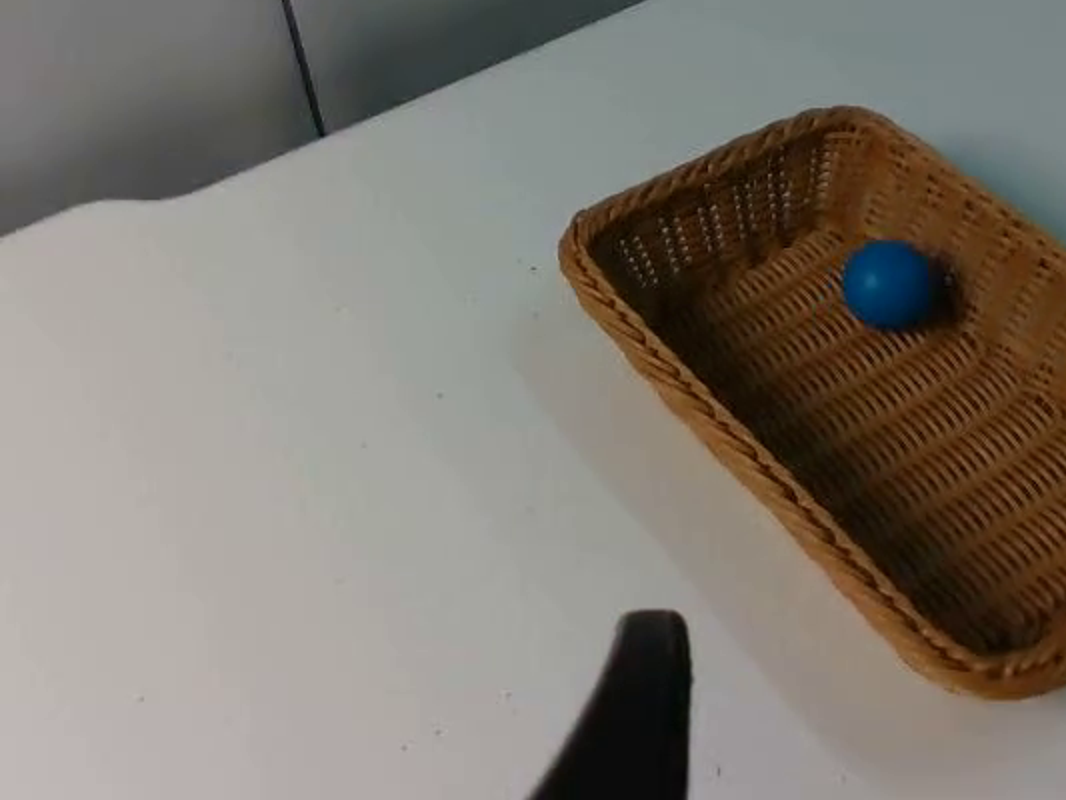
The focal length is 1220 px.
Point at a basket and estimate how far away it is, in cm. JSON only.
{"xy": [705, 407], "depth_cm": 52.4}
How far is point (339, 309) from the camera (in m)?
0.642
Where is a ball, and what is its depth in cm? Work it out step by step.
Pixel: (891, 283)
Edge pixels: (843, 285), (937, 285)
Apparent span = 937 − 843 = 94 px
Actual span ≈ 4.5 cm
Depth = focal length × actual span / apparent span = 1220 × 4.5 / 94 = 58.4 cm
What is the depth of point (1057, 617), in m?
0.507
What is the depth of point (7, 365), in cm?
62.0
